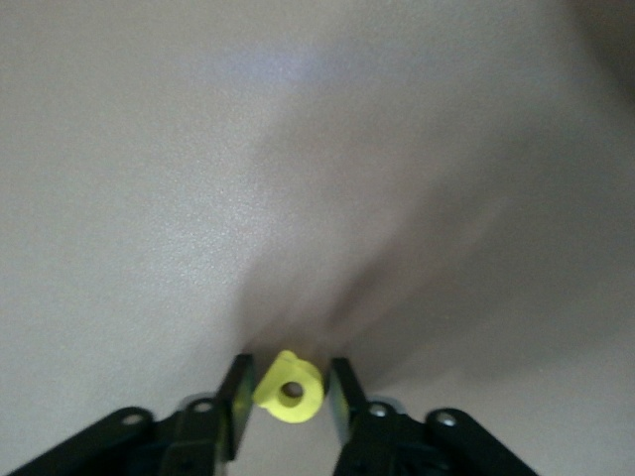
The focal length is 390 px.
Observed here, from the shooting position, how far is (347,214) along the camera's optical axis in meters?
0.144

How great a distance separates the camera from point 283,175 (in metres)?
0.143

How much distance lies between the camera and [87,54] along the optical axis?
14.2 centimetres

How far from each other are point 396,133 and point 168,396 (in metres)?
0.144

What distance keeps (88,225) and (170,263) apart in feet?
0.121

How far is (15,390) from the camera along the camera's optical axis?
17.3 centimetres

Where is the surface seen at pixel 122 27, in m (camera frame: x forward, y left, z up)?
(0.139, 0.072, 0.078)

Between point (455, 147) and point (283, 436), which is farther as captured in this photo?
point (283, 436)

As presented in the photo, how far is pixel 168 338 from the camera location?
0.161 m

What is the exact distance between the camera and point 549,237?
13.9cm

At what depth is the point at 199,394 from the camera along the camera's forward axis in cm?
16.4

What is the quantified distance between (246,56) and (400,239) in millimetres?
87

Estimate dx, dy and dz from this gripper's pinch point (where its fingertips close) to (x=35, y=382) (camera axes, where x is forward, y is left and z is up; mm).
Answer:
(7, 117, -5)

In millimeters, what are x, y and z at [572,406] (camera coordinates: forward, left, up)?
(150, -100, -66)

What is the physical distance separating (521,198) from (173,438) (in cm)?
13.6

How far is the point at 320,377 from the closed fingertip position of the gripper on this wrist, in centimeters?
1.6

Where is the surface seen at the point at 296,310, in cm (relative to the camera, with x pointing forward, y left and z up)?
(15.3, 0.9, -2.8)

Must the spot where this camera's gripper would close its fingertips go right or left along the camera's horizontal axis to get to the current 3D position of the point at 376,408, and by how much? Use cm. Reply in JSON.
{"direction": "right", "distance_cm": 2.8}

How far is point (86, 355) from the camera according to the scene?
0.166 meters

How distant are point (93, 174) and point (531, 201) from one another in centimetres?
16.6

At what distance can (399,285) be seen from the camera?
147mm

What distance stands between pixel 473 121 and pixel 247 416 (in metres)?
0.137

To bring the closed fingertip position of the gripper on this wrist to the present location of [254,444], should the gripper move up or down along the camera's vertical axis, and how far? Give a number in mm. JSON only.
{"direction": "down", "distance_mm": 30}

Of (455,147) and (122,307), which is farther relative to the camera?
(122,307)
